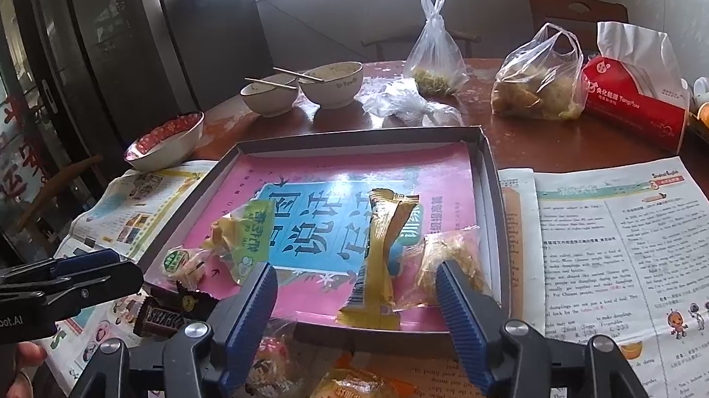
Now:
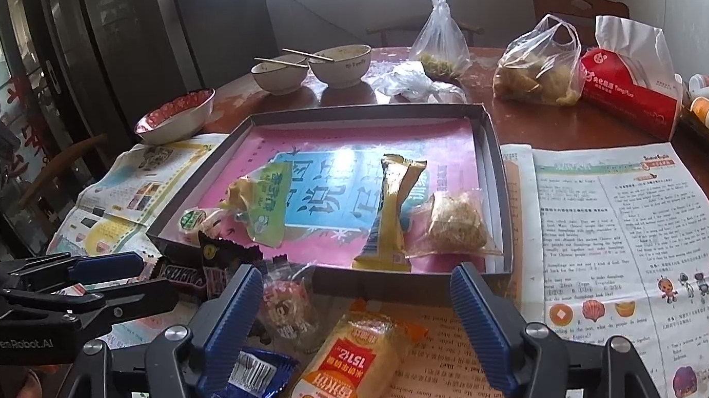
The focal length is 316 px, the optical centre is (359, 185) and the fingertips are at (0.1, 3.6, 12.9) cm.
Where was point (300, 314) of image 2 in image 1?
[282, 372]
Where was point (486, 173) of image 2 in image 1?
[484, 204]
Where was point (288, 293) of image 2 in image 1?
[267, 351]
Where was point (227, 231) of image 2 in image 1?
[212, 272]
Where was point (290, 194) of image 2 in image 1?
[275, 232]
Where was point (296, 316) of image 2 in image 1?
[276, 375]
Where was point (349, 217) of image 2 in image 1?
[336, 259]
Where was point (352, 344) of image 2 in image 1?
out of view
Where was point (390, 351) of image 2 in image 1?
out of view
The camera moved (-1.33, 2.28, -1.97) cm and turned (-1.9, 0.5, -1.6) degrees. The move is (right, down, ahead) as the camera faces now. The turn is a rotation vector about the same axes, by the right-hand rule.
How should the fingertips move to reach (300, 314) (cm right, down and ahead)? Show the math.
Same point in image 1: (282, 372)
Lens distortion: too large to triangulate
Depth ~ 17.4 cm
Right of the camera ~ -3.5 cm
Down from the camera ~ 7.7 cm
Offset = (right, down, depth) - fingertips = (-3.5, 7.7, 17.4) - (0.1, 3.6, 12.9) = (-3.6, 4.1, 4.5) cm
Between the fingers? no
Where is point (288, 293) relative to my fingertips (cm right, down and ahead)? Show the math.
Same point in image 1: (267, 351)
Lens distortion: too large to triangulate
Depth ~ 17.3 cm
Right of the camera ~ -4.1 cm
Down from the camera ~ 6.3 cm
Offset = (right, down, depth) - fingertips = (-4.1, 6.3, 17.3) - (0.1, 3.6, 12.9) = (-4.2, 2.7, 4.4) cm
Between the fingers? no
